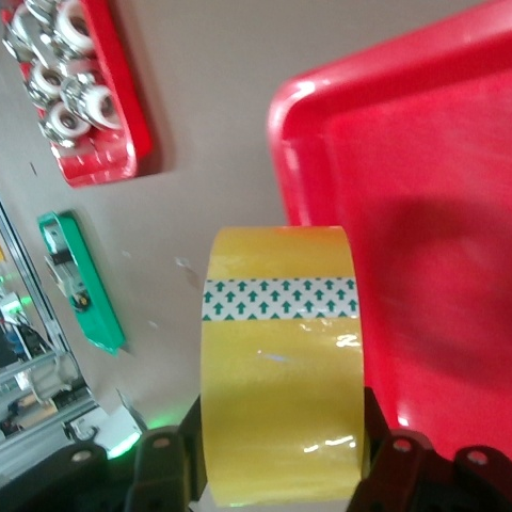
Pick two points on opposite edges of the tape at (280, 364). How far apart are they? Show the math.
Actual size ≈ 5.0 cm
Edge pixels: (201, 366), (362, 366)
Apparent size = 362 - 201 = 161 px
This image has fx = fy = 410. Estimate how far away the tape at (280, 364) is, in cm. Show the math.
Depth = focal length · actual size / apparent size = 410 · 5.0 / 161 = 12.7 cm
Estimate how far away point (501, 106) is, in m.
0.18
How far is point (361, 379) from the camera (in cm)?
12.8
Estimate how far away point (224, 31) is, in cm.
30.4
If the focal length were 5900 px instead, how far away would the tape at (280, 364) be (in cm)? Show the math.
Depth = focal length · actual size / apparent size = 5900 · 5.0 / 161 = 183.2 cm
